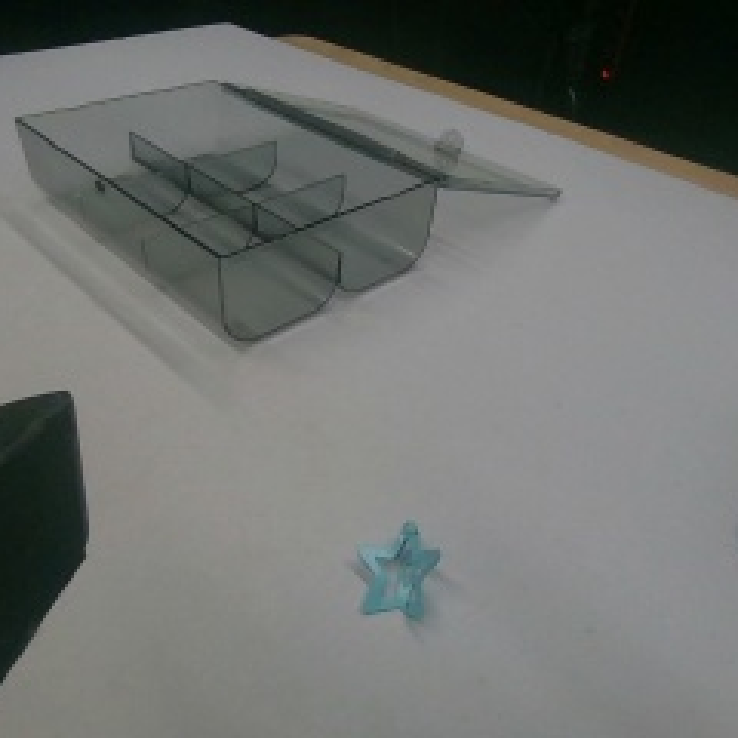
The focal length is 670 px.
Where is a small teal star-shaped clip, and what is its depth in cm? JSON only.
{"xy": [404, 561], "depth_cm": 20.0}
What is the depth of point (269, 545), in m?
0.202
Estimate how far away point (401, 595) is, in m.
0.191
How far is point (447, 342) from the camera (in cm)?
28.8
